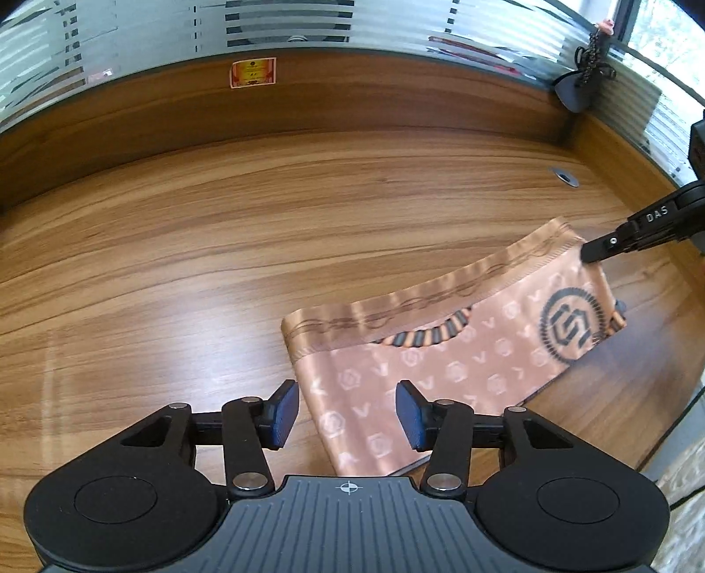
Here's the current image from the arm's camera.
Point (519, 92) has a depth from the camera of 50.8 centimetres.
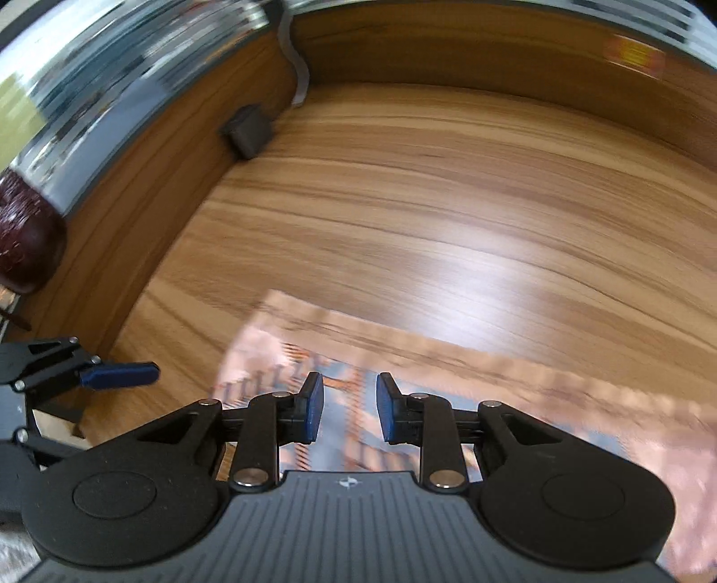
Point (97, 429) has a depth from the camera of 30.2 centimetres.
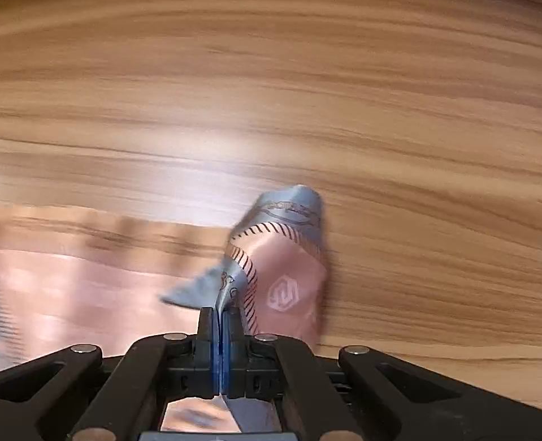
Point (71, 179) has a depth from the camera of 28.3 centimetres.
